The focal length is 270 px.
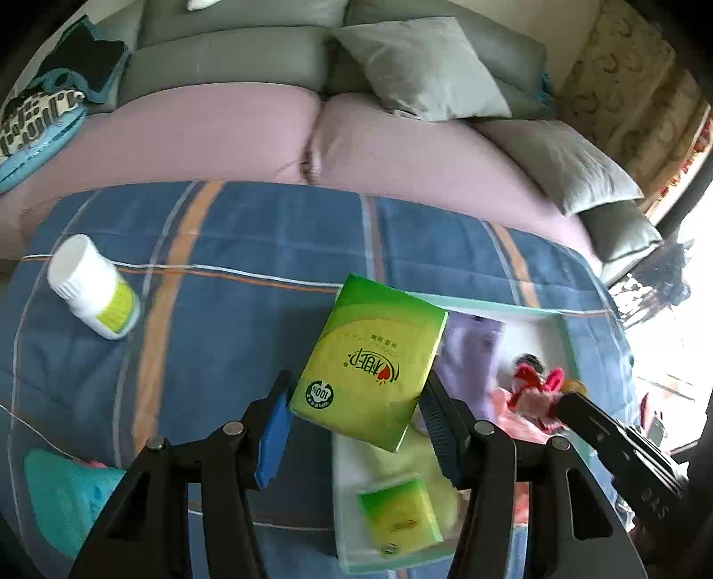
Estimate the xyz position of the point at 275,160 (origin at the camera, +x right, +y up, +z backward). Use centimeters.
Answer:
(-12.9, 23.6, -38.3)

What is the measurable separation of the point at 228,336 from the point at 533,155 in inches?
28.74

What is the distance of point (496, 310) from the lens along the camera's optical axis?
0.268 meters

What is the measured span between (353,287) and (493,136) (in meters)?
0.762

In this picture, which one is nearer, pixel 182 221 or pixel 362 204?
pixel 182 221

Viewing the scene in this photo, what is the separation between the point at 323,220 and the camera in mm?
301

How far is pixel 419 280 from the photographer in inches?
11.32

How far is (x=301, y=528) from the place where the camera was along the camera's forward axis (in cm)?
15.4

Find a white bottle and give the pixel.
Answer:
(91, 287)

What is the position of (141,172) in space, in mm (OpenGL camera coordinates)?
(-347, 217, -301)

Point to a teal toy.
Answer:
(67, 495)

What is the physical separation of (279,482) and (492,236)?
40.9 cm

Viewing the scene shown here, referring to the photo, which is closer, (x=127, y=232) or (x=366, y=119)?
(x=127, y=232)

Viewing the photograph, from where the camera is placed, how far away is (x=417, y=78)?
0.473 m

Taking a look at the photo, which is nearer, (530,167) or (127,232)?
(127,232)

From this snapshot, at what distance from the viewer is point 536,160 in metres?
0.486

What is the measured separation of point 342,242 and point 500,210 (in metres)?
0.326

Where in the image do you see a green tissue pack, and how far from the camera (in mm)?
(369, 356), 107 mm

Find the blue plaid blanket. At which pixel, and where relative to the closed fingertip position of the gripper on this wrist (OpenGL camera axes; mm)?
(249, 241), offset (-110, 103, -134)

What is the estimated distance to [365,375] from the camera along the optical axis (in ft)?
0.343

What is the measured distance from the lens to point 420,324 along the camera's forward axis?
11.1 cm
